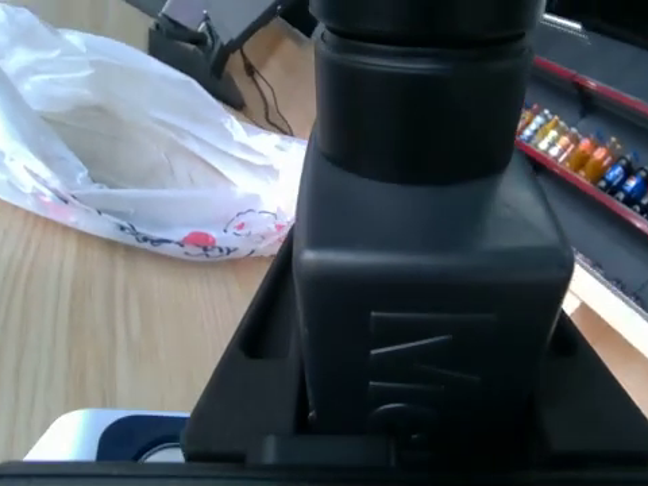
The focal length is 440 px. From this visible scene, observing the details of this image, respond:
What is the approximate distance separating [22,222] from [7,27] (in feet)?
0.504

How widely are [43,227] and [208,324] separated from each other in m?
0.124

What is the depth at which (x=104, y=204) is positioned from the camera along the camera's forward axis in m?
0.311

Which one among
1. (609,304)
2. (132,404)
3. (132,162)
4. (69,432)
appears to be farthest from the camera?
(132,162)

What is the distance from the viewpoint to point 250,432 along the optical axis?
68mm

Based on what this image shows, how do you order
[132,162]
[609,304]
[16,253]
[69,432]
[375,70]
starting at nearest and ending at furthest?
[375,70]
[69,432]
[16,253]
[609,304]
[132,162]

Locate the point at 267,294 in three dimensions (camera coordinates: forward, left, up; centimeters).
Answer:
(9.1, 1.1, -1.1)

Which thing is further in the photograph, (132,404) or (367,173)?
(132,404)

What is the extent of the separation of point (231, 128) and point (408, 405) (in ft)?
1.686

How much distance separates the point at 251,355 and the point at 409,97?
0.052m

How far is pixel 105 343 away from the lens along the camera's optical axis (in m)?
0.262

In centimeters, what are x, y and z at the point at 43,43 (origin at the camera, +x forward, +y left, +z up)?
(38.7, 23.2, 16.6)

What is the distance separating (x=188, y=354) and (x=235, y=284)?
98 millimetres

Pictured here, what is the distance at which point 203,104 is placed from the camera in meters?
0.526

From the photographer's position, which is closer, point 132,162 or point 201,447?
point 201,447

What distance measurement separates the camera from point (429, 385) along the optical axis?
69 millimetres

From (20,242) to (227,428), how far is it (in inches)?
10.94

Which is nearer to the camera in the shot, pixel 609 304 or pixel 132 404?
pixel 132 404

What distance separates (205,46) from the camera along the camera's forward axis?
1.021m

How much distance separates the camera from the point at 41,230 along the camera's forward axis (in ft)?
0.993

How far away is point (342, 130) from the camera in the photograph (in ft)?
0.224

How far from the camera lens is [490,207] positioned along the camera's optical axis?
63 mm

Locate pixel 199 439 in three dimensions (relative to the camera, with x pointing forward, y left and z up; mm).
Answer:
(68, 19, -30)
